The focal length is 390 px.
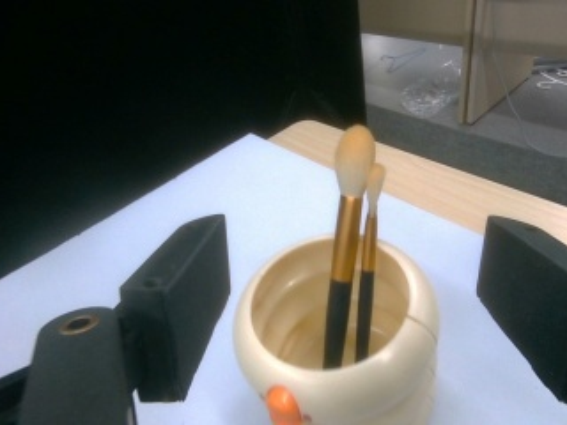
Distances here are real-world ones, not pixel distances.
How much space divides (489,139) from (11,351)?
1.572 meters

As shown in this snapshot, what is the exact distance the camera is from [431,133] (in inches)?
63.15

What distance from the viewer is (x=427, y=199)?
388 mm

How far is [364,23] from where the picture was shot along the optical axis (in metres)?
1.725

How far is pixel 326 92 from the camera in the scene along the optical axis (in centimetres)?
122.2

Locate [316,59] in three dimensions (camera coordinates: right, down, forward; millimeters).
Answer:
(100, -456, 1141)

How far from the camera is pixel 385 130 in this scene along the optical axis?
1755mm

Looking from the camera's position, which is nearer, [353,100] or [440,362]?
[440,362]

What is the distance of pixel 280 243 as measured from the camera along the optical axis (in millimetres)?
365

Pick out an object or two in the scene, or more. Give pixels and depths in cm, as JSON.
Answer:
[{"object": "cup", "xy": [348, 394], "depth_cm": 15.4}]

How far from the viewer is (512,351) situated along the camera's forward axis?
23.7 cm

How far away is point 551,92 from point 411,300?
1.912 metres

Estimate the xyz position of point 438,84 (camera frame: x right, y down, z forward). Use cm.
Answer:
(75.7, -62.7, 181.3)

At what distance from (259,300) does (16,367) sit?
0.808 feet

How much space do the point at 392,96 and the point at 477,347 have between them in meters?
1.799

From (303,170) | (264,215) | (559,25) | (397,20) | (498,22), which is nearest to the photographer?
(264,215)

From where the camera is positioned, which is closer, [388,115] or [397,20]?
[397,20]

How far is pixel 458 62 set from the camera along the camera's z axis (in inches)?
74.86
